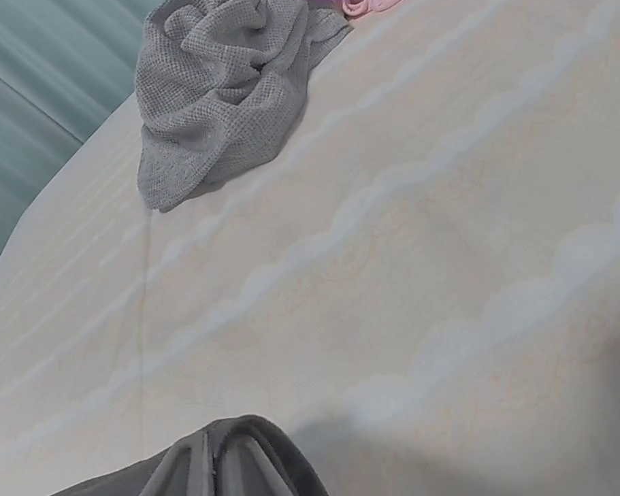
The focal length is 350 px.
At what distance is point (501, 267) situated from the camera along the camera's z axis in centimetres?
11.8

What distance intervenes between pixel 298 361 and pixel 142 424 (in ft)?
0.305

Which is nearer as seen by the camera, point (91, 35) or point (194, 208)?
point (194, 208)

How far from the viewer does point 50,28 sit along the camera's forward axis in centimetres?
99.4

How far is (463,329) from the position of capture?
11.3 cm

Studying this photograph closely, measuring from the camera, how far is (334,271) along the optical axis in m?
0.154

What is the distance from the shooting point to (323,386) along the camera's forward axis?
12.5 cm

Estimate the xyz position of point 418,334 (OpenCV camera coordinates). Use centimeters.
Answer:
(3.7, 2.8, 12.0)

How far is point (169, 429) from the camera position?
0.475ft

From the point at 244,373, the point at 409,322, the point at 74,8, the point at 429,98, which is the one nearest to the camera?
the point at 409,322

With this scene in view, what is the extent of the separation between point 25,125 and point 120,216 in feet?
4.692

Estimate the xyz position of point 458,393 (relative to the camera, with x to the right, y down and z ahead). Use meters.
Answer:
(0.046, 0.042, 0.102)

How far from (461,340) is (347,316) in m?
0.043

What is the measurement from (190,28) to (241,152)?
10.9 cm

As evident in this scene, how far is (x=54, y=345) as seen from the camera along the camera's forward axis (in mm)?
260

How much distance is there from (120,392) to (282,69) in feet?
0.815

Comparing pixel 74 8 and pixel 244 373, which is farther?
pixel 74 8

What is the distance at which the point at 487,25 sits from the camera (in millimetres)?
193

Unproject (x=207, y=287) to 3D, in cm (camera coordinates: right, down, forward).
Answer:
(-5.6, 2.2, 19.1)

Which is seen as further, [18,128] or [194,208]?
[18,128]

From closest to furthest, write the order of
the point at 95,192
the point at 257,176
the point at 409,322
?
the point at 409,322
the point at 257,176
the point at 95,192

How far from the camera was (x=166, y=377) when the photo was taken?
0.166m
